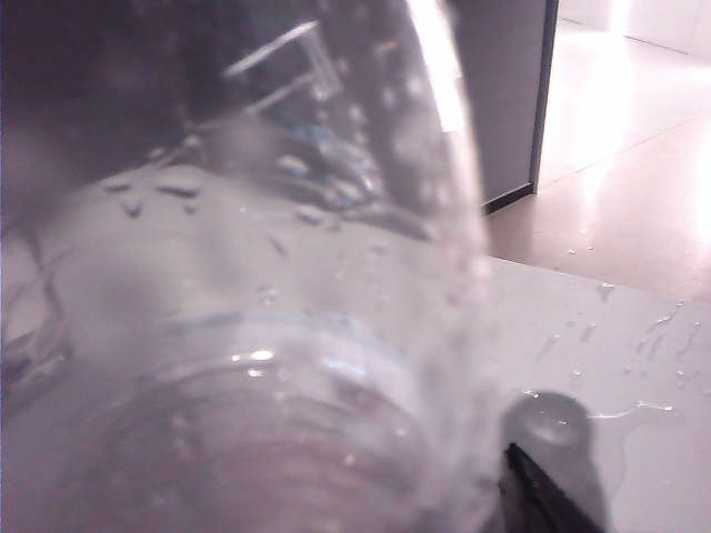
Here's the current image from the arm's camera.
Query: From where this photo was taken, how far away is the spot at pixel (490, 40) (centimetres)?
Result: 195.6
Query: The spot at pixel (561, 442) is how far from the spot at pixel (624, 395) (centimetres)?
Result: 4.4
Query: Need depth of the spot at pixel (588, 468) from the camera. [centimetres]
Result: 20.4
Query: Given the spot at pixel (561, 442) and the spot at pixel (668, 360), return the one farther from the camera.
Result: spot at pixel (668, 360)
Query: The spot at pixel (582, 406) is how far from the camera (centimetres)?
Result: 23.2
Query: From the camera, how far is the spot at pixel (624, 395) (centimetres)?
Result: 23.5
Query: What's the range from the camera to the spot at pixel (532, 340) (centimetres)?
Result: 27.3
